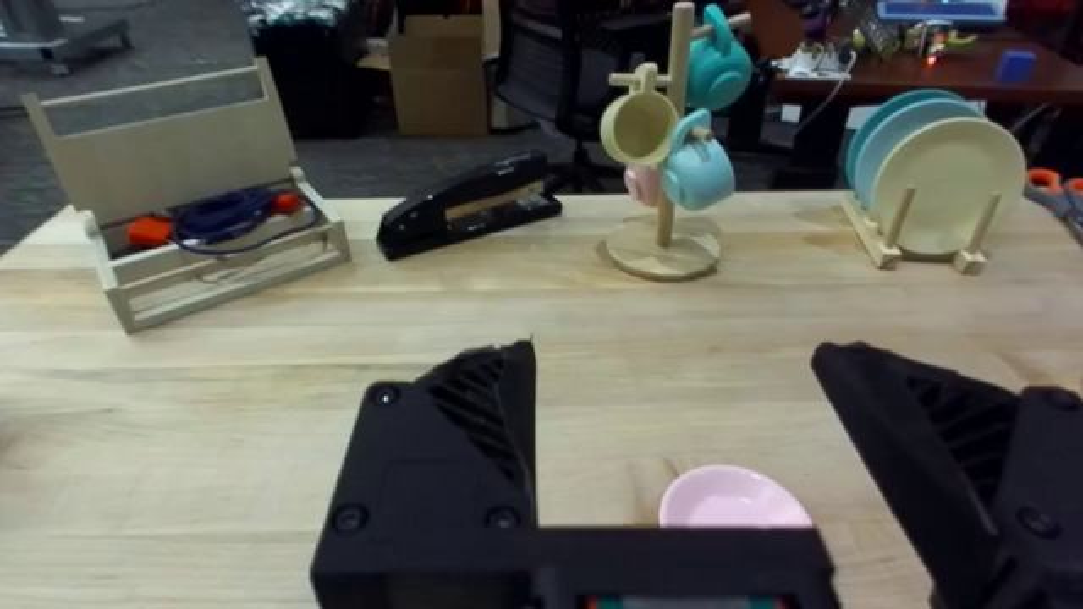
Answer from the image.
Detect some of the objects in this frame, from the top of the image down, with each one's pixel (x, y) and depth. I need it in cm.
teal mug: [720, 71], 46.3 cm
blue plate: [906, 98], 54.8 cm
blue plate: [912, 117], 53.2 cm
beige mug: [637, 127], 46.3 cm
cream plate: [955, 166], 50.1 cm
teal mug: [698, 173], 45.6 cm
pink mug: [643, 183], 51.1 cm
orange scissors: [1046, 188], 63.8 cm
black stapler: [505, 193], 58.2 cm
wooden mug rack: [657, 247], 55.0 cm
pink plate: [708, 496], 33.9 cm

